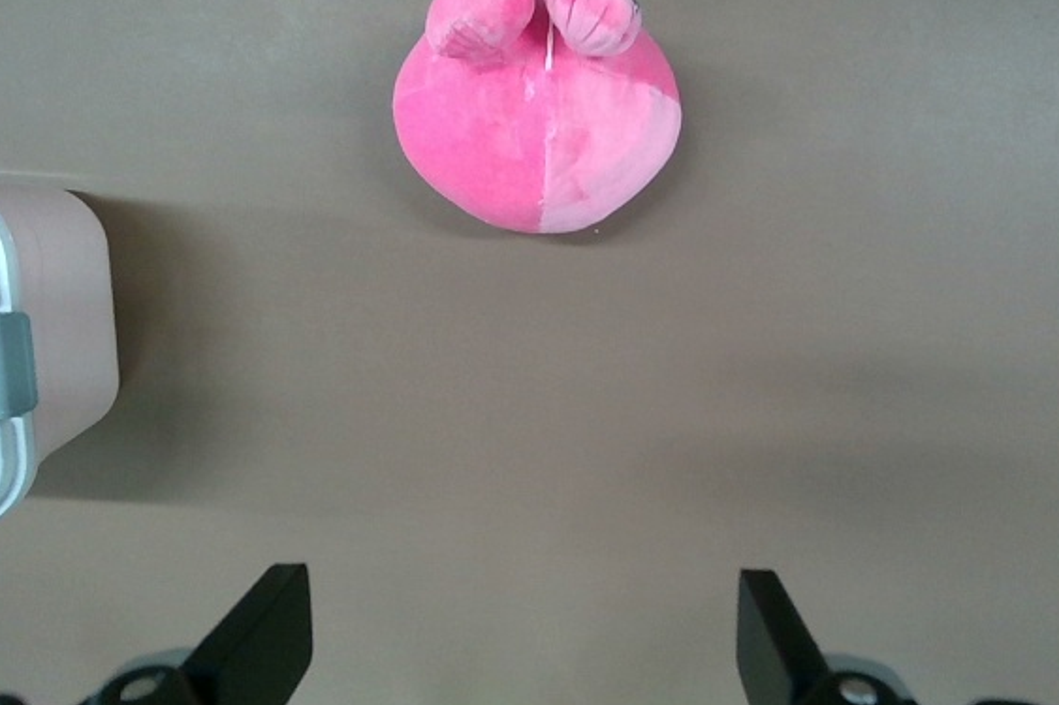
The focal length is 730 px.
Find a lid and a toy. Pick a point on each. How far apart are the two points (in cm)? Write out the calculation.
Lid: at (4, 367), depth ~ 42.0 cm
Toy: at (535, 102), depth ~ 41.2 cm
Offset in the image plane ~ 34.5 cm
Depth offset = 42.0 - 41.2 = 0.8 cm
Total distance = sqrt(offset in the image plane**2 + depth offset**2) = sqrt(34.5**2 + 0.8**2) = 34.5 cm
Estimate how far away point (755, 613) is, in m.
0.136
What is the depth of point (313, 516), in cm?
62.3
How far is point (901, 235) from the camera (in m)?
0.569
